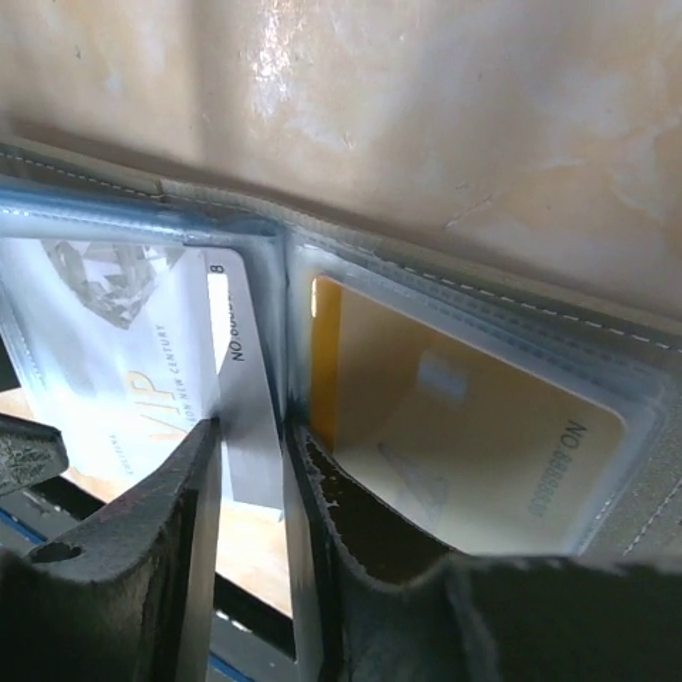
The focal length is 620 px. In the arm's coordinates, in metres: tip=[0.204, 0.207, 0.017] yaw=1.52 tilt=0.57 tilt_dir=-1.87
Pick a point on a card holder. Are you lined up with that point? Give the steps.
Card holder: at (509, 341)
Where the gripper would land: (252, 429)
Gap right in the picture ≈ 0.049 m
Gap up in the picture ≈ 0.050 m
Picture right, in the arm's axes = (cos(yaw), sin(yaw)) = (cos(1.52), sin(1.52)) = (0.051, 0.999)
Picture up, in the arm's axes = (-sin(yaw), cos(yaw)) = (-0.999, 0.051)
Move = gap right × picture right + gap up × picture up = 0.049 × (0.051, 0.999) + 0.050 × (-0.999, 0.051) = (-0.047, 0.052) m
Goal = tip + move = (0.204, 0.207) + (-0.047, 0.052) = (0.157, 0.259) m
Length of the move = √((-0.047)² + 0.052²) = 0.070 m
Lined up (within 0.02 m)? 0.070 ≥ 0.02, so no
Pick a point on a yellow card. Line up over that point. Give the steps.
Yellow card: at (475, 444)
Where the gripper would land: (252, 429)
Gap right in the picture ≈ 0.049 m
Gap up in the picture ≈ 0.026 m (as if seen from straight overhead; perspective puts the point's pixel below the landing spot)
Picture right, in the arm's axes = (cos(yaw), sin(yaw)) = (cos(1.52), sin(1.52)) = (0.051, 0.999)
Picture up, in the arm's axes = (-sin(yaw), cos(yaw)) = (-0.999, 0.051)
Move = gap right × picture right + gap up × picture up = 0.049 × (0.051, 0.999) + 0.026 × (-0.999, 0.051) = (-0.023, 0.050) m
Goal = tip + move = (0.204, 0.207) + (-0.023, 0.050) = (0.181, 0.257) m
Length of the move = √((-0.023)² + 0.050²) = 0.055 m
Lined up before the move (within 0.02 m)? 0.055 ≥ 0.02, so no
